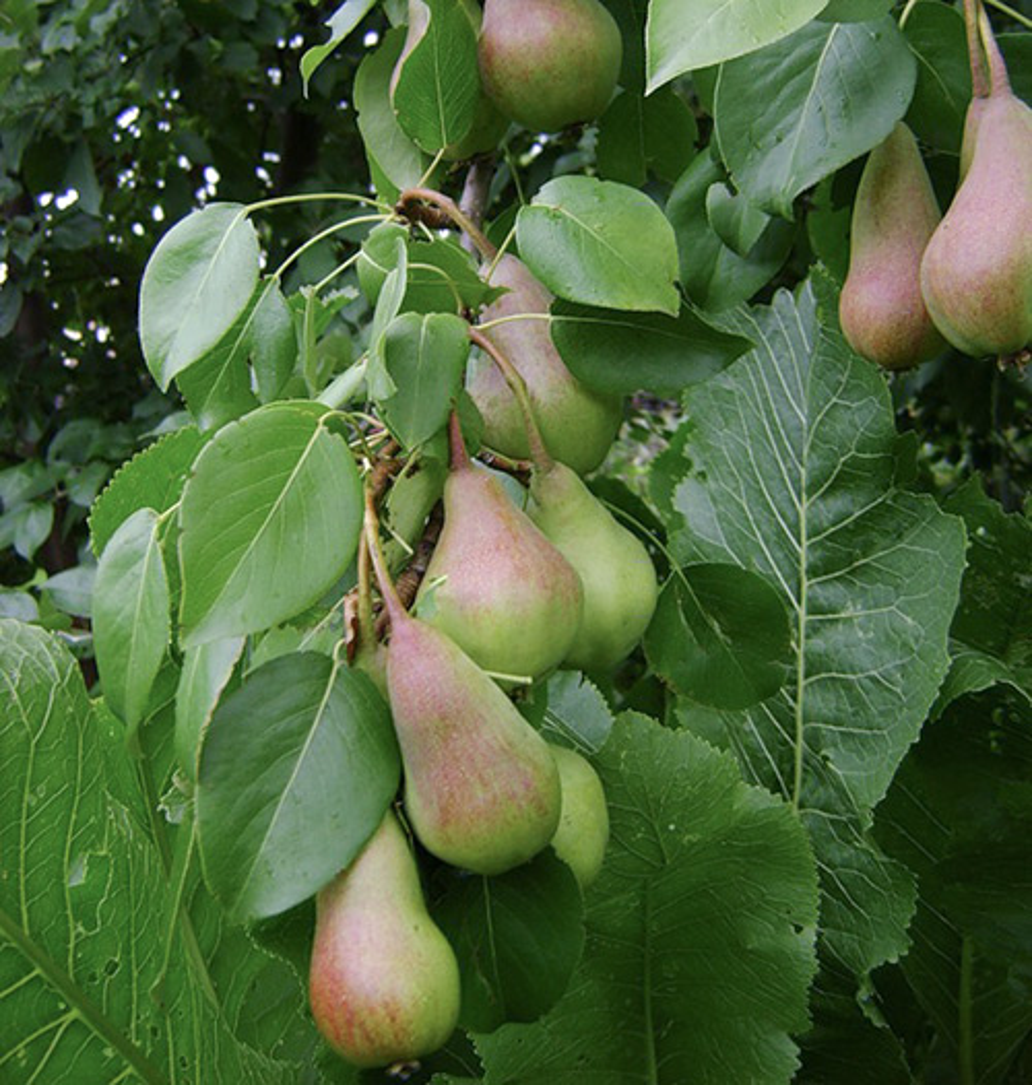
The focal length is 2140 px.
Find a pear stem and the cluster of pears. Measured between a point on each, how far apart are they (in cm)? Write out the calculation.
Pear stem: at (521, 399), depth ≈ 77.3 cm
Cluster of pears: at (471, 718), depth ≈ 66.8 cm
Offset in the image plane ≈ 10.8 cm
Depth offset = 77.3 - 66.8 = 10.5 cm
Total distance = √(offset in the image plane² + depth offset²) = √(10.8² + 10.5²) = 15.1 cm
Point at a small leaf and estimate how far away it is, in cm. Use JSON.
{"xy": [292, 782], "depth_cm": 68.1}
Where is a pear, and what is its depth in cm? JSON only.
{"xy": [498, 578], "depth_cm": 69.2}
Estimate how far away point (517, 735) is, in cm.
67.4
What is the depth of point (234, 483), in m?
0.709
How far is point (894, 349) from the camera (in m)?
0.831
